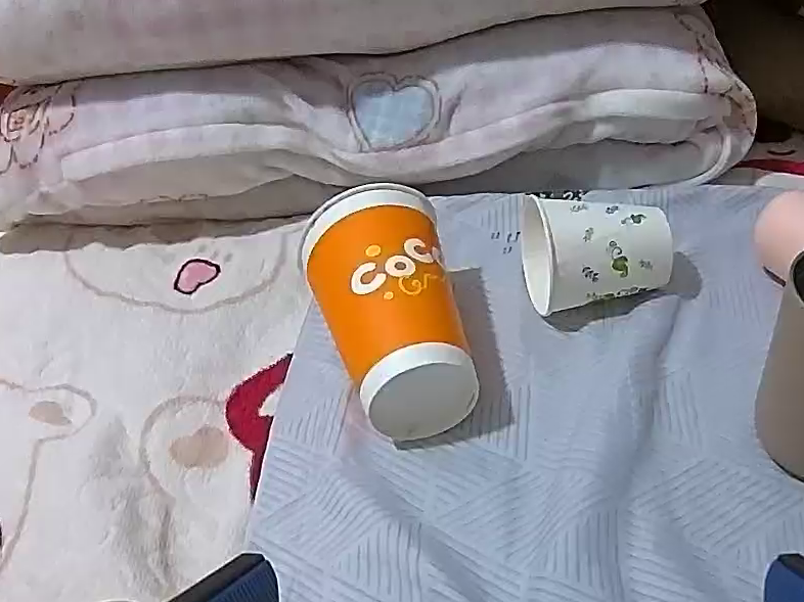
Operator: Does the small white floral paper cup @ (594, 253) measure less than 2.5 cm in width?
A) Yes
B) No
Robot: B
Operator: where is the small white floral paper cup @ (594, 253) relative to the pale blue cloth @ (564, 569) in camera left/right, up/down, forward/back terms?
A) 2 cm left, 16 cm up, 10 cm forward
B) 2 cm right, 16 cm down, 10 cm forward
C) 2 cm left, 16 cm down, 10 cm forward
D) 2 cm right, 16 cm up, 10 cm forward
Robot: D
